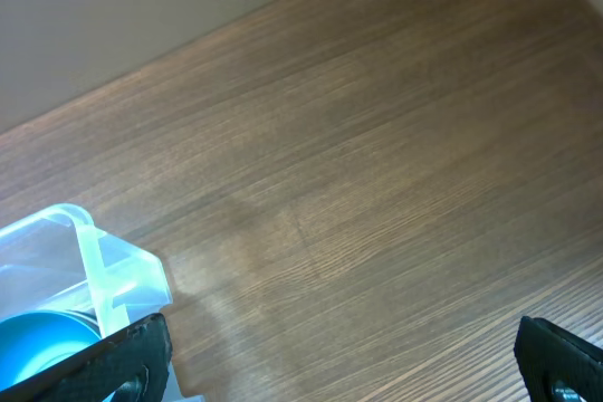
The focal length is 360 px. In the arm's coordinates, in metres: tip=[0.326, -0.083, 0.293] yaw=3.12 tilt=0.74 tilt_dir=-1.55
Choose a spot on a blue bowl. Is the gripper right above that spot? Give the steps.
Blue bowl: at (44, 336)
Going straight down, the gripper lands at: (362, 319)
Offset right in the image: about -0.310 m
Offset up in the image: about -0.020 m
Image right, in the arm's axes = (cos(yaw), sin(yaw)) = (cos(3.12), sin(3.12)) = (-1.000, 0.022)
Image up, in the arm's axes = (-sin(yaw), cos(yaw)) = (-0.022, -1.000)
Move = offset right * image right + offset up * image up = -0.310 * (-1.000, 0.022) + (-0.020) * (-0.022, -1.000) = (0.310, 0.013) m
Goal = tip + move = (0.326, -0.083) + (0.310, 0.013) = (0.636, -0.070) m
Length of the move = sqrt(0.310^2 + 0.013^2) = 0.310 m
Lined up (within 0.02 m)? 0.310 >= 0.02, so no
